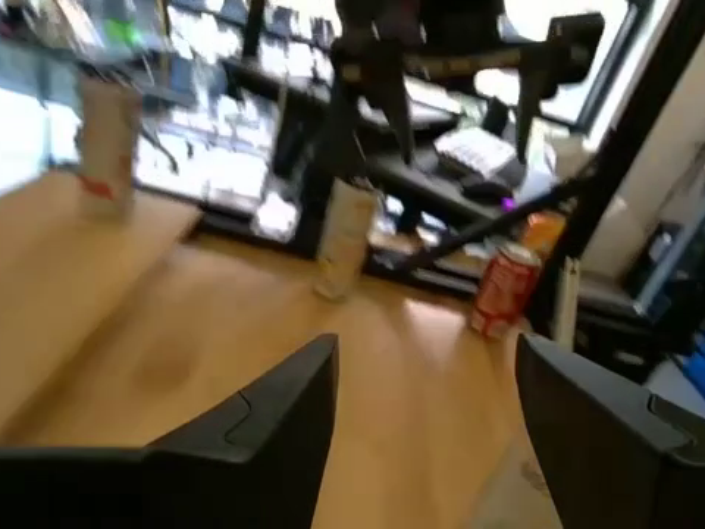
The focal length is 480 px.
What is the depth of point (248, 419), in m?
0.07
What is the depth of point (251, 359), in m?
0.48
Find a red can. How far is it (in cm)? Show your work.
Pixel: (513, 271)
Opposite edges: (483, 334), (523, 249)
Span in pixels = √((523 − 483)² + (334 − 249)²) = 94 px
Physical span ≈ 12.4 cm
Depth = focal length × physical span / span in pixels = 480 × 12.4 / 94 = 63.3 cm
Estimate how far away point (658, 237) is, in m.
3.21
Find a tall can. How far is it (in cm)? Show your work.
Pixel: (110, 100)
Opposite edges: (110, 80), (110, 216)
Span in pixels = 216 − 80 = 136 px
Physical span ≈ 14.9 cm
Depth = focal length × physical span / span in pixels = 480 × 14.9 / 136 = 52.6 cm
